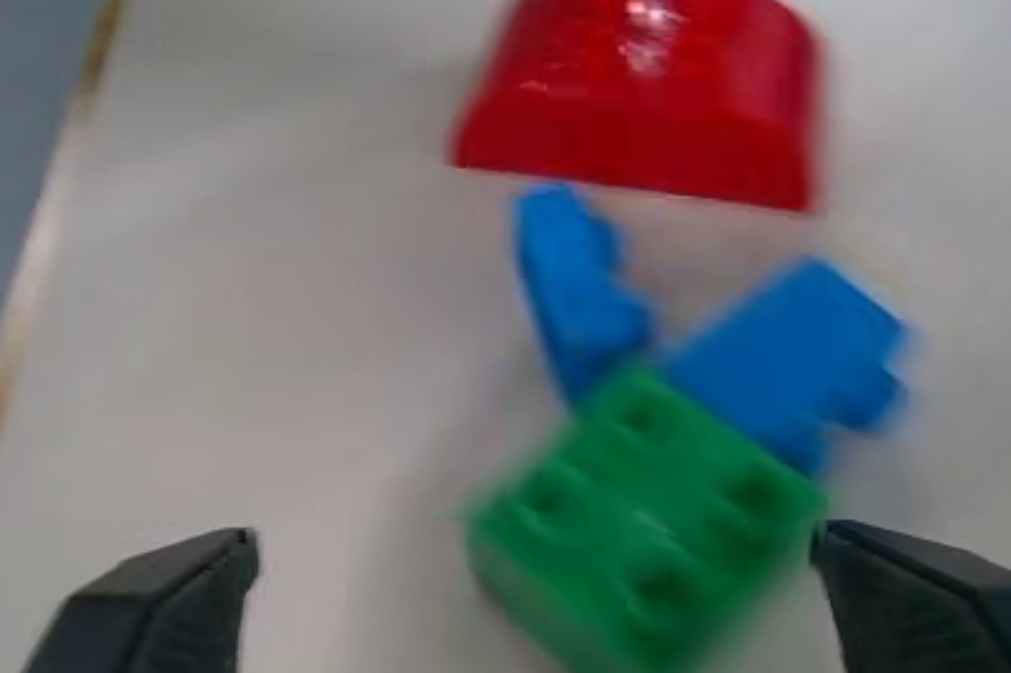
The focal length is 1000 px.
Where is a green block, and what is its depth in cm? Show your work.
Position in the image: (643, 531)
Opposite edges: (542, 646), (729, 430)
Apparent size = √((729 - 542)² + (646 - 430)²) = 286 px
Real size ≈ 3.6 cm
Depth = focal length × real size / apparent size = 1000 × 3.6 / 286 = 12.6 cm
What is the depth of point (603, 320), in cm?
14.0
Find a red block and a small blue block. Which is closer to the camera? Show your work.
Red block: pixel (620, 79), depth ≈ 16.3 cm
Small blue block: pixel (593, 327), depth ≈ 14.0 cm
Depths: 14.0 < 16.3
Answer: small blue block
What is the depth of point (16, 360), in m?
0.156
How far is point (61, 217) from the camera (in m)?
0.171
